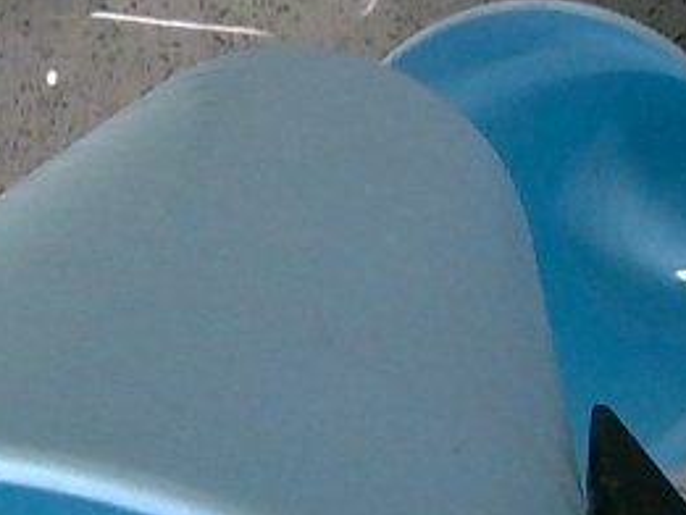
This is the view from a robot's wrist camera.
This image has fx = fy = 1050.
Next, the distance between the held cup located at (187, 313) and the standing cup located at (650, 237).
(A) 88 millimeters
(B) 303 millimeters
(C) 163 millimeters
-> (C) 163 millimeters
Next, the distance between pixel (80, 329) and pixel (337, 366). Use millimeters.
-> 18 millimeters.
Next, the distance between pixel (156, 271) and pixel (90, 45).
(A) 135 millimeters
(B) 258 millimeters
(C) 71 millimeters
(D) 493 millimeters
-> (B) 258 millimeters
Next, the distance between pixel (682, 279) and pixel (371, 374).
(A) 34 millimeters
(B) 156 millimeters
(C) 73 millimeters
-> (B) 156 millimeters
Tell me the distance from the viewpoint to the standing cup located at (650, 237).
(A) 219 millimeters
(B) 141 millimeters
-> (A) 219 millimeters
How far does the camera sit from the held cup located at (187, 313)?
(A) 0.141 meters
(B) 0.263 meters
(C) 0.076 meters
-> (C) 0.076 meters
